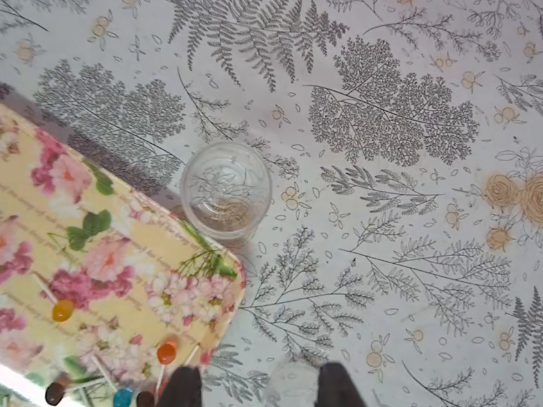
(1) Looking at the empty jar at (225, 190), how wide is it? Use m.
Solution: approximately 0.076 metres
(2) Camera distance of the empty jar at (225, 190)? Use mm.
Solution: approximately 365 millimetres
